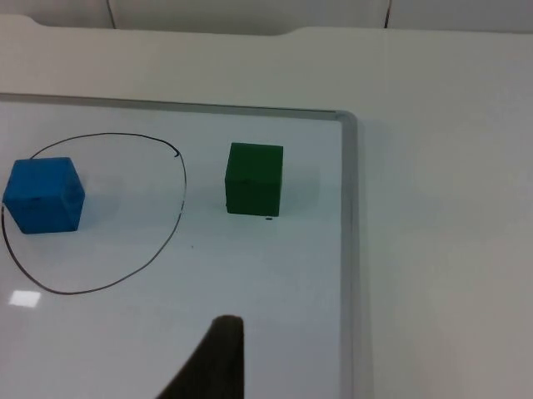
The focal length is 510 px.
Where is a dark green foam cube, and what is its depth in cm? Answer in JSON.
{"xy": [254, 170], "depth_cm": 45.9}
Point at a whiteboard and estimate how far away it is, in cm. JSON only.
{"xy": [119, 341], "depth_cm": 40.5}
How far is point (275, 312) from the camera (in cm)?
41.9
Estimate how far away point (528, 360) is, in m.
0.395
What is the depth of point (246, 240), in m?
0.470
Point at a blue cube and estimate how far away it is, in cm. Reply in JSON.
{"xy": [45, 194], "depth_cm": 44.1}
